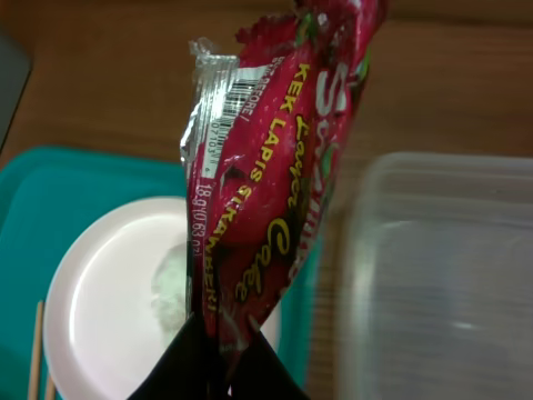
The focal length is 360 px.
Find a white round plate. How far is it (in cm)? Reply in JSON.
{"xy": [104, 348], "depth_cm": 28.8}
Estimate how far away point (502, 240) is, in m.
0.274
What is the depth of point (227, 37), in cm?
36.6
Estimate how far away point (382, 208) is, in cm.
28.5
